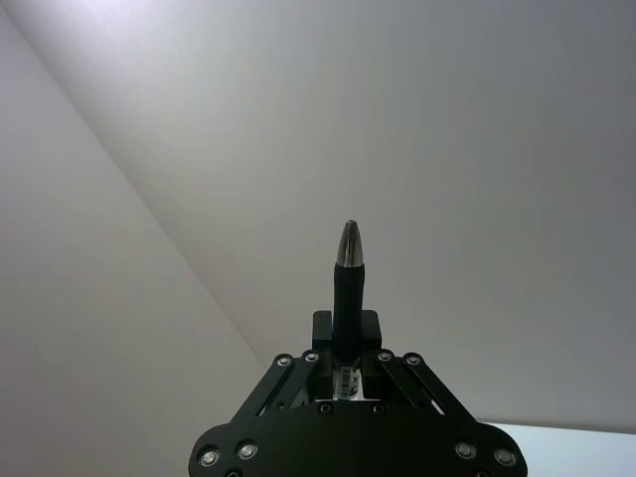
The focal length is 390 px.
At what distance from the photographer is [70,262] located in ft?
2.258

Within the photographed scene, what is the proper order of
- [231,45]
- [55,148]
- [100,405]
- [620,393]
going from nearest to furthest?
[620,393]
[231,45]
[100,405]
[55,148]

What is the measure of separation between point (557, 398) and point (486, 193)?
256mm

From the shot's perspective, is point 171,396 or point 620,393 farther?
point 171,396

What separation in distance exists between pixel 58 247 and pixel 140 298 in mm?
166

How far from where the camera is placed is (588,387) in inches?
15.61

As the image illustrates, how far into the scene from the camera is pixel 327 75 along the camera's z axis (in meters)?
0.405

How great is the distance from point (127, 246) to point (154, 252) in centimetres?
5.1

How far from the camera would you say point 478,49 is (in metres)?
0.305

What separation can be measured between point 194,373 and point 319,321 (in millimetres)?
696

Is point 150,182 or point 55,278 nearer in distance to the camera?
point 55,278

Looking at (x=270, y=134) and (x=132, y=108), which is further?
(x=132, y=108)

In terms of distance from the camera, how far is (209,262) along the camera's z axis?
81.8cm

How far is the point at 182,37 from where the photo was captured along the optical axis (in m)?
0.512

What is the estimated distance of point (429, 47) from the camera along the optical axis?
32.8 centimetres

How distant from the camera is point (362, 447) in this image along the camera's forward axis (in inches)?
4.05

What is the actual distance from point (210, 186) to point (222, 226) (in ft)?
0.262

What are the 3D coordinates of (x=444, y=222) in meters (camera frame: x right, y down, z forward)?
(0.130, -0.017, 0.406)

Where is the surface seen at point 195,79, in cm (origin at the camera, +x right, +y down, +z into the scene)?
(-17.2, -21.9, 53.7)

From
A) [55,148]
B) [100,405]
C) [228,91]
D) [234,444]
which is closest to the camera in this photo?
[234,444]

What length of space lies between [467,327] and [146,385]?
0.577m

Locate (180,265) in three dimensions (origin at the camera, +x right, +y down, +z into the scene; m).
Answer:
(-0.288, 0.056, 0.804)

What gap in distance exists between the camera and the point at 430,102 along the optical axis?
351mm
